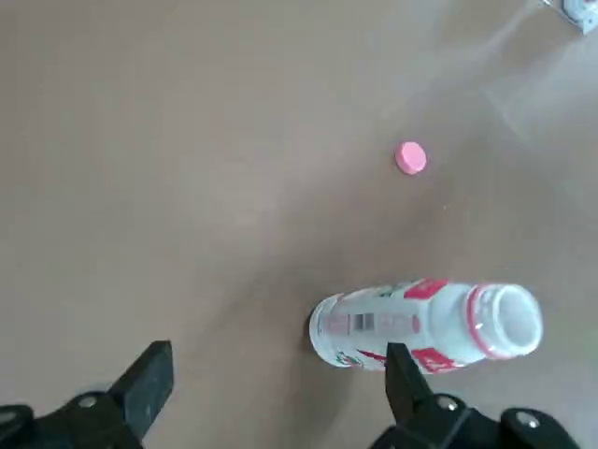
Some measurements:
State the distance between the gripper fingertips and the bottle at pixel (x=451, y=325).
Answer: 11.0cm
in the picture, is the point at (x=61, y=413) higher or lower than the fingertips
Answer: lower
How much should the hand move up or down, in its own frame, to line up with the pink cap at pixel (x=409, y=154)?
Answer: up by 10.6cm
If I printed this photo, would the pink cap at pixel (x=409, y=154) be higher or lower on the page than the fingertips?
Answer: higher
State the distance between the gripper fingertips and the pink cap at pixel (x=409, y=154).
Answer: 36.1cm
